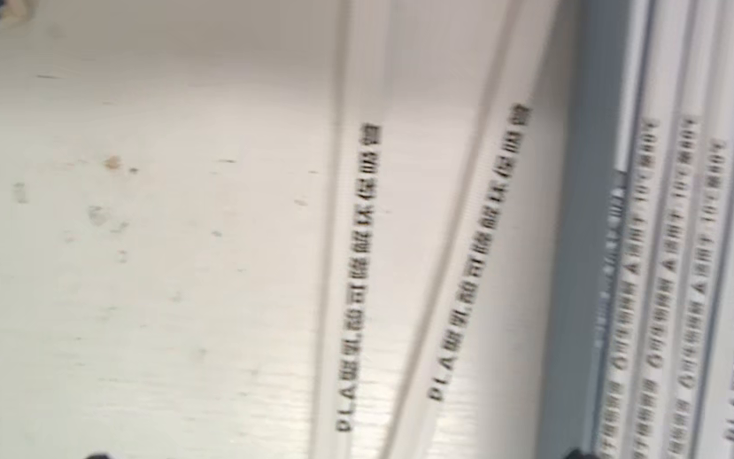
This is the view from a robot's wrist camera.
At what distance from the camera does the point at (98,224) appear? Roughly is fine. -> About 17 cm from the camera.
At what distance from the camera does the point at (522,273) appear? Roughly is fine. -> About 19 cm from the camera.
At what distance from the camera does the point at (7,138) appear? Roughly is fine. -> About 17 cm from the camera.
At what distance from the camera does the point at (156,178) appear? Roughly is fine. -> About 17 cm from the camera.
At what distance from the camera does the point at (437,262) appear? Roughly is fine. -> About 19 cm from the camera.
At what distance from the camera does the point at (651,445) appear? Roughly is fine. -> About 21 cm from the camera.
